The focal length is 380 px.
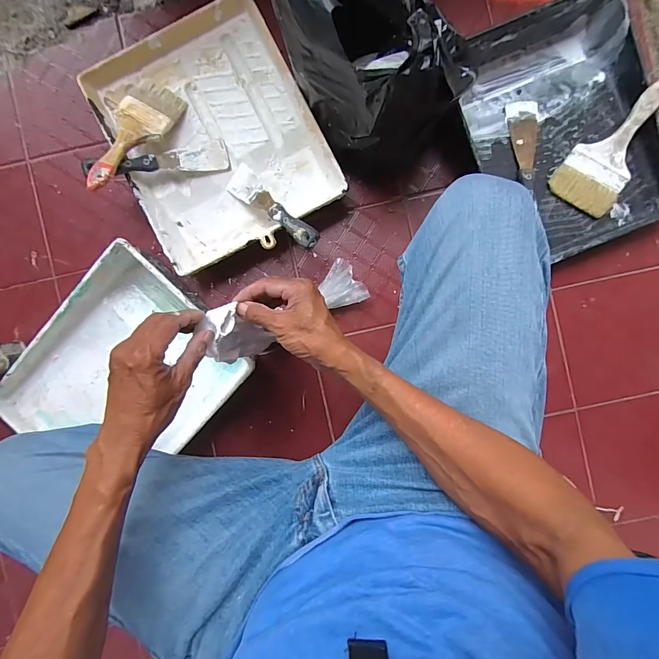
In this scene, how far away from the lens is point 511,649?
22.2 cm

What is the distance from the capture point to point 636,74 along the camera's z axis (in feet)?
1.784

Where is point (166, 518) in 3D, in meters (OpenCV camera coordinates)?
(-0.162, 0.187, 0.382)

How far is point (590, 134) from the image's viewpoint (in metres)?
0.582

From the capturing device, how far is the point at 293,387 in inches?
25.34

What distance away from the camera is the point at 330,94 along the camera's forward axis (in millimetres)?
471

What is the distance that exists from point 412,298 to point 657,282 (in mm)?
511

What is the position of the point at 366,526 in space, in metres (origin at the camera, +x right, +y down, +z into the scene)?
(0.031, 0.162, 0.319)

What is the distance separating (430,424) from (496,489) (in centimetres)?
6.6

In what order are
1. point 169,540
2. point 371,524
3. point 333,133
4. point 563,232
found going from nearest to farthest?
point 371,524, point 169,540, point 333,133, point 563,232

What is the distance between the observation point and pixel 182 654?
37.0cm

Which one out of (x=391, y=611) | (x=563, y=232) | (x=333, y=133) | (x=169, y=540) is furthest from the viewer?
(x=563, y=232)

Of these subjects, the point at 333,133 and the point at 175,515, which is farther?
the point at 333,133

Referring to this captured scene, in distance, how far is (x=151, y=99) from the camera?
553 millimetres

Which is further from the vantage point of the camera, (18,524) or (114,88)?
(114,88)

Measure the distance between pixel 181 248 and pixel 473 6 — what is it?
24.49 inches

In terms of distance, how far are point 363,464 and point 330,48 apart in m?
0.445

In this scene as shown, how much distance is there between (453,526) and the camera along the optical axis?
1.084ft

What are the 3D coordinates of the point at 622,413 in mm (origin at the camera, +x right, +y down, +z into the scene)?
(489, 138, 636)

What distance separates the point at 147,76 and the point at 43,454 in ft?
1.824

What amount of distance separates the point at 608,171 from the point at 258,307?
57.1 cm

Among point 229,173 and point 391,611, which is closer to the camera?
point 391,611

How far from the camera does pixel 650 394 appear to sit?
25.02 inches
